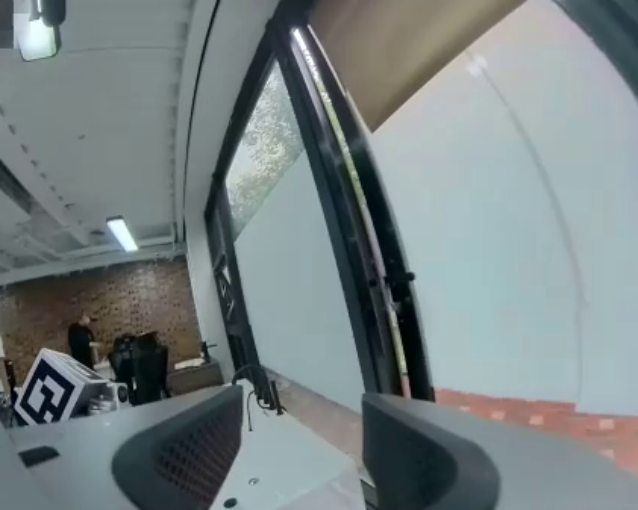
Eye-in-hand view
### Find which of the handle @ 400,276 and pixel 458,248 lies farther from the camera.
the handle @ 400,276

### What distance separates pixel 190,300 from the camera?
~3.456m

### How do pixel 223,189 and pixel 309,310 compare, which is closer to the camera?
pixel 309,310

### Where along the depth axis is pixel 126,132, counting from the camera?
~1.334m

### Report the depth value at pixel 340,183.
~0.711m

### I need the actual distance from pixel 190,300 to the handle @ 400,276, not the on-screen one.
~3.782m

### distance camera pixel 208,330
~2.565m

